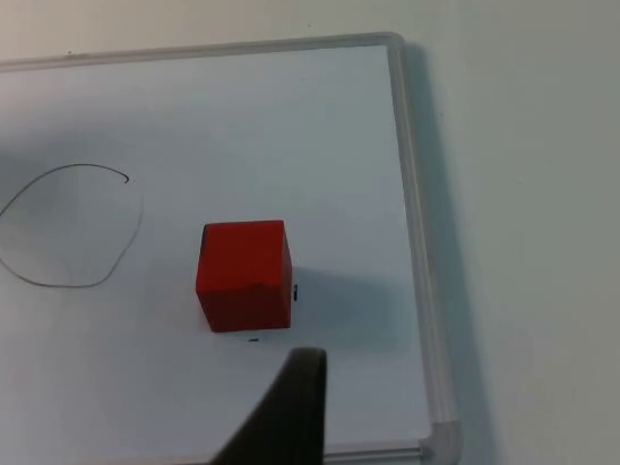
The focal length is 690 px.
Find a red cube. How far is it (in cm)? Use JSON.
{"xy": [247, 274], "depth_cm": 39.9}
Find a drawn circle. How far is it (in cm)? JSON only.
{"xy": [67, 225], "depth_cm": 50.2}
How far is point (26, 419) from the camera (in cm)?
40.7
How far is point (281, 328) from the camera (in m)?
0.433
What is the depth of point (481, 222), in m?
0.488
